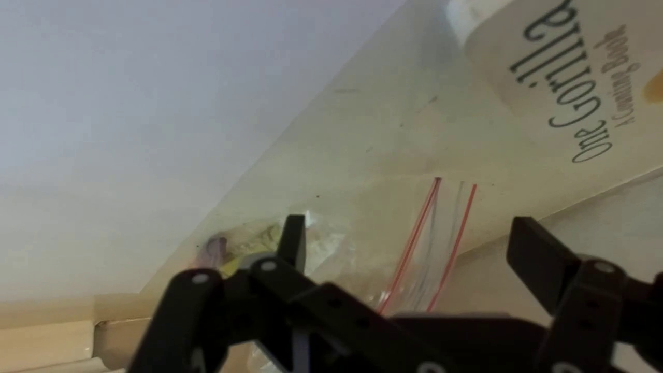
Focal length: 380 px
Prompt: What's the z-distance of pixel column 150, row 115 from the camera?
(A) 236 mm (B) 110 mm
Response: B

Prompt: Tell me how far into the scene pixel column 578, row 235 sits, measured from the camera.
(A) 334 mm (B) 148 mm (C) 502 mm (D) 223 mm
Response: A

Prompt: For this image, is pixel column 286, row 40 less than 60 mm away from the camera?
(A) No (B) Yes
Response: A

Prompt: Estimate the real-world distance between pixel column 390, row 215 and pixel column 150, row 115.
(A) 70 mm (B) 166 mm (C) 108 mm
Response: B

Prompt: If I'm looking through this camera, how far away is pixel column 571, row 92?
(A) 226 mm (B) 131 mm (C) 76 mm (D) 44 mm
Response: B

